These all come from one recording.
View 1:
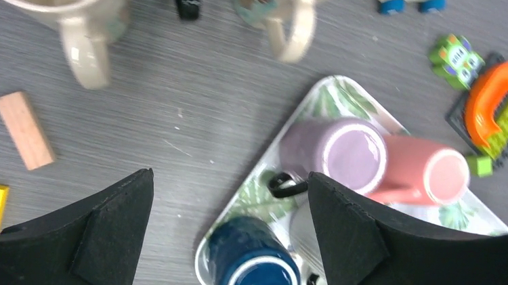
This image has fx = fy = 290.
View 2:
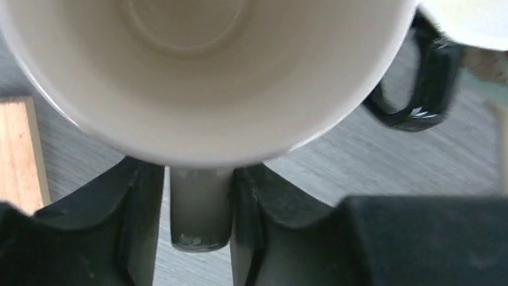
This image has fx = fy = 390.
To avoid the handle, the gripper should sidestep left.
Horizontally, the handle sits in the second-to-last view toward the left.
